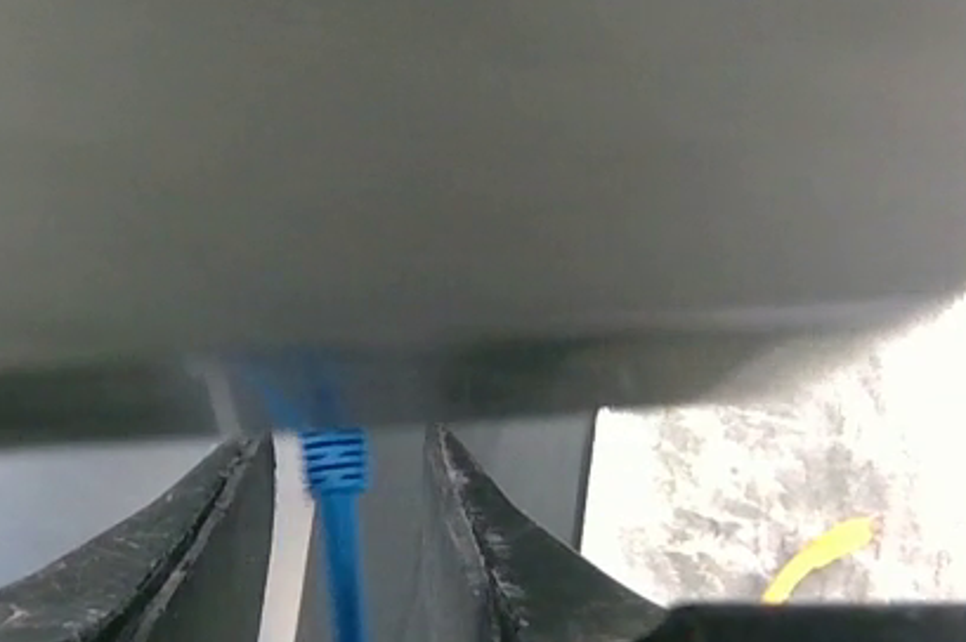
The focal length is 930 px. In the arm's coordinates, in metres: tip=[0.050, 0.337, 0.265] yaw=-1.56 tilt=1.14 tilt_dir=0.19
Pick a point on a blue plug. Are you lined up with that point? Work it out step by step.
Blue plug: pixel (331, 456)
Spot straight below the gripper: (370, 444)
Error right in the picture ≈ -0.006 m
Error up in the picture ≈ -0.002 m
Picture right, in the arm's axes = (cos(yaw), sin(yaw)) = (cos(-1.56), sin(-1.56)) = (0.011, -1.000)
Picture up, in the arm's axes = (-sin(yaw), cos(yaw)) = (1.000, 0.011)
Move = error right × picture right + error up × picture up = -0.006 × (0.011, -1.000) + (-0.002) × (1.000, 0.011) = (-0.002, 0.006) m
Goal = tip + move = (0.050, 0.337) + (-0.002, 0.006) = (0.048, 0.343) m
Distance to move = √((-0.002)² + 0.006²) = 0.006 m
Lined up (within 0.02 m)? 0.006 < 0.02, so yes
